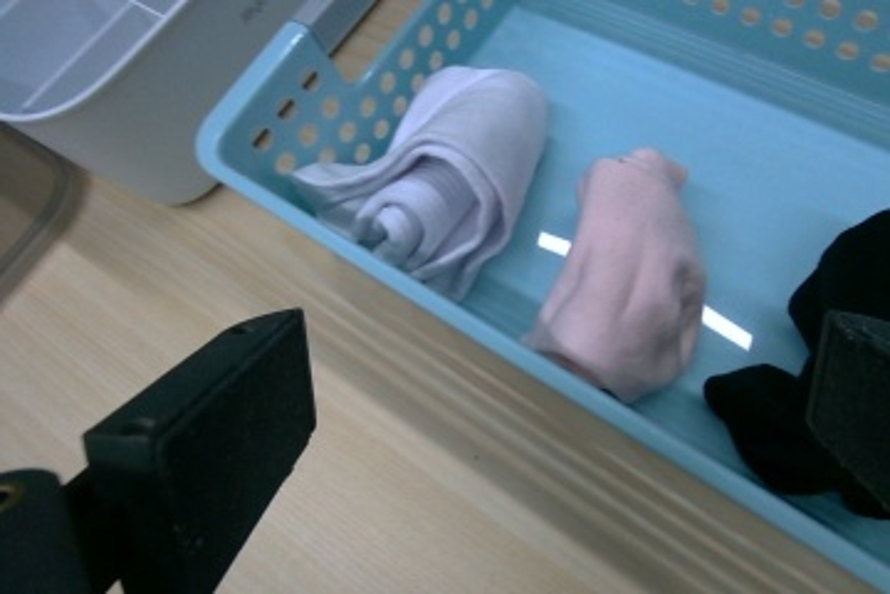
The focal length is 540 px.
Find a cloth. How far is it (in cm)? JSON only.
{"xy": [616, 322], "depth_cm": 17.5}
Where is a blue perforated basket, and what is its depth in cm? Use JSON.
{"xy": [839, 110], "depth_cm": 24.7}
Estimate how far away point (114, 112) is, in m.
0.213
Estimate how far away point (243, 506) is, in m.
0.072
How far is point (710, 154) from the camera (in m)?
0.250
